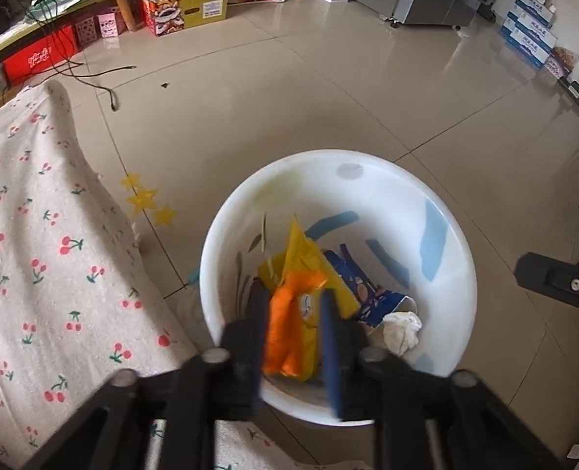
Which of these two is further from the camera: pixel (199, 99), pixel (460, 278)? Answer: Pixel (199, 99) is further away.
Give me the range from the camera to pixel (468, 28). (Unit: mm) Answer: That's 1463 millimetres.
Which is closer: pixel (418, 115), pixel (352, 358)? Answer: Pixel (352, 358) is closer.
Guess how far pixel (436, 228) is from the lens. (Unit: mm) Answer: That's 213 millimetres.
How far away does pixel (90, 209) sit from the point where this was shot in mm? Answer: Looks like 165 millimetres.
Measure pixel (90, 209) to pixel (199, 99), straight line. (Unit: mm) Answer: approx 584 millimetres
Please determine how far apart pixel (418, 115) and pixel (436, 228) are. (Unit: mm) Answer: 697 millimetres or so.
